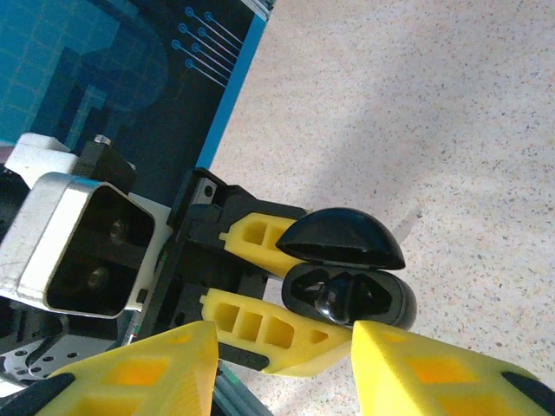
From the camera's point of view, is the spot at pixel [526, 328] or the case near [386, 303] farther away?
The spot at pixel [526, 328] is further away.
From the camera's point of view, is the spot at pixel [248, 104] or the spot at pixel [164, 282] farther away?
The spot at pixel [248, 104] is further away.
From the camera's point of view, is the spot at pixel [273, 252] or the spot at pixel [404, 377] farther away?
The spot at pixel [273, 252] is further away.
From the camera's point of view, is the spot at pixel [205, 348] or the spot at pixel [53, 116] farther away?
The spot at pixel [53, 116] is further away.
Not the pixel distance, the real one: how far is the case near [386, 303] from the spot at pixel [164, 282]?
Around 9.4 centimeters.
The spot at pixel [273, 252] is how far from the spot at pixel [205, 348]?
That's roughly 6.3 centimeters.
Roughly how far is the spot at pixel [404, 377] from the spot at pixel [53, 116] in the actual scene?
I'd say 69.5 centimeters.
